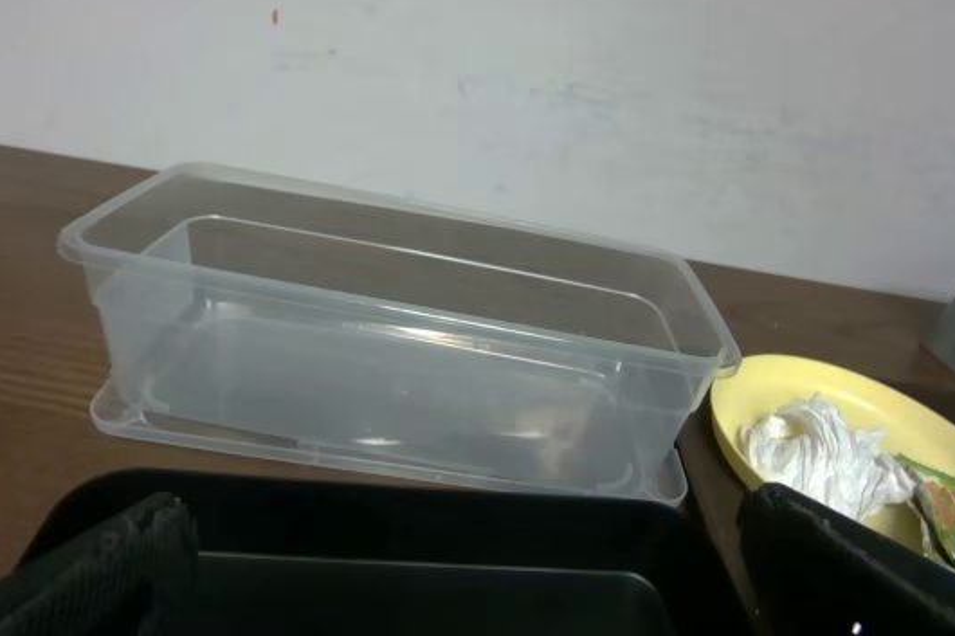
<question>left/right distance from the fingertips to the round yellow plate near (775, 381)
Answer in a sentence.</question>
<answer>The left/right displacement of the round yellow plate relative to the tool tip is 0.230 meters to the right.</answer>
<question>With respect to the gripper, is the black tray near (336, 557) located on the left or on the right? Answer in a sentence.</question>
<answer>With the gripper as reference, the black tray sits to the left.</answer>
<question>What's the depth to the black tray? Answer in a sentence.</question>
<answer>The black tray is at a depth of 0.264 meters.</answer>
<question>How far forward along the gripper's pointing direction does the round yellow plate sit relative to the gripper's fingertips? Answer in a sentence.</question>
<answer>The approach depth from the fingertips to the round yellow plate is about 0.291 meters.</answer>
